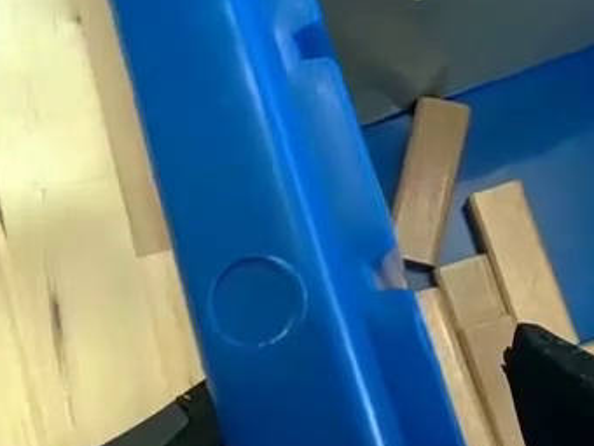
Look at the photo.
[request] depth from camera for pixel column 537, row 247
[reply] approx. 24.6 cm
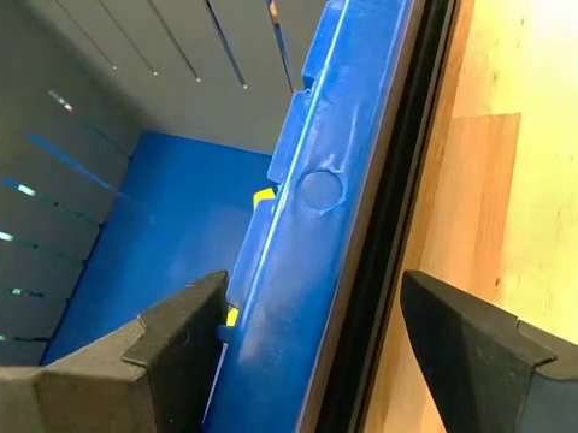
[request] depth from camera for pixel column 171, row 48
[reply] approx. 23.1 cm
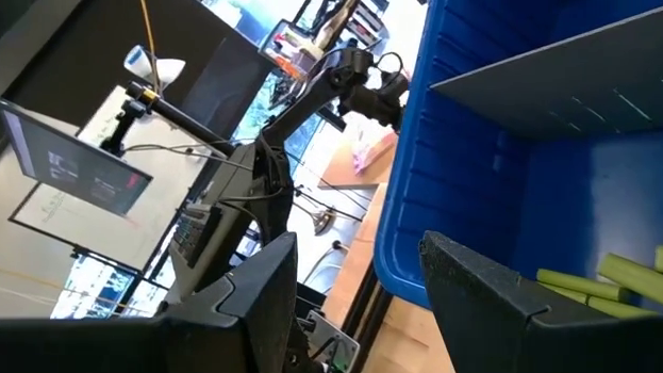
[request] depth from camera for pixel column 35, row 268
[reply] approx. 225.2 cm
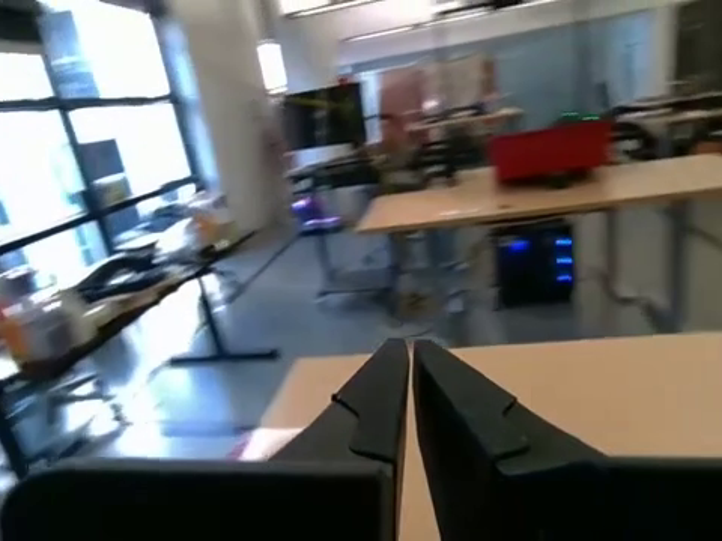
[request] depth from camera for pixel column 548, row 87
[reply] approx. 414.3 cm
